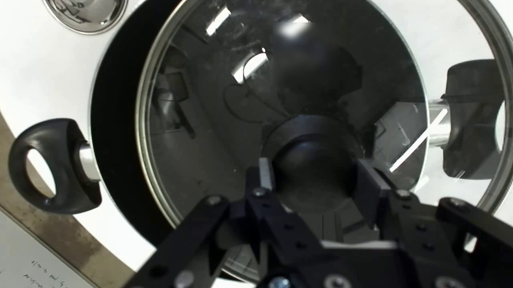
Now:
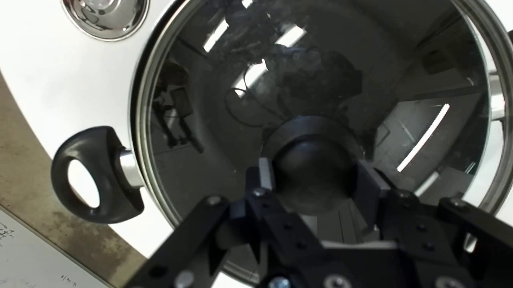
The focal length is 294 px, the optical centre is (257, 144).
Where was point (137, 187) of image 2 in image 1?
[95, 181]
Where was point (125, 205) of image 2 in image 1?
[81, 197]
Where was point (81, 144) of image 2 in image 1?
[40, 134]
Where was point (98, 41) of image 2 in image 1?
[75, 34]
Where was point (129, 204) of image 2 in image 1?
[86, 196]
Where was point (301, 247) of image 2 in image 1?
on the gripper
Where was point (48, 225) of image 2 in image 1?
[23, 208]
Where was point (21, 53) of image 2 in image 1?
out of view
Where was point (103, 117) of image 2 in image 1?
[75, 108]
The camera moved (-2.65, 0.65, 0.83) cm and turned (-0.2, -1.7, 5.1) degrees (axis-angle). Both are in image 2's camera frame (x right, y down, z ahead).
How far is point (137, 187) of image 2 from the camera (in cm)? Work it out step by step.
Same point in image 1: (95, 181)
Lens distortion: small
With the camera's turn undone = (95, 181) rotated by (0.2, 1.7, -5.1) degrees = (110, 193)
Disparity in x = 110 - 137 = -27 px
Pixels from centre = 110 - 257 = -147 px
Depth = (focal length * move right - pixels from centre * move ahead) / disparity = (294 * (-2.65) - (-147) * 0.83) / (-27) = (-779.1 - (-122.01)) / (-27) = -657.09 / (-27) = 24.3 cm
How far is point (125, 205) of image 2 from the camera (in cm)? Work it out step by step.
Same point in image 1: (81, 197)
Lens distortion: small
With the camera's turn undone = (81, 197) rotated by (0.2, 1.7, -5.1) degrees = (98, 210)
Disparity in x = 98 - 125 = -27 px
Pixels from centre = 98 - 257 = -159 px
Depth = (focal length * move right - pixels from centre * move ahead) / disparity = (294 * (-2.65) - (-159) * 0.83) / (-27) = (-779.1 - (-131.97)) / (-27) = -647.13 / (-27) = 24.0 cm
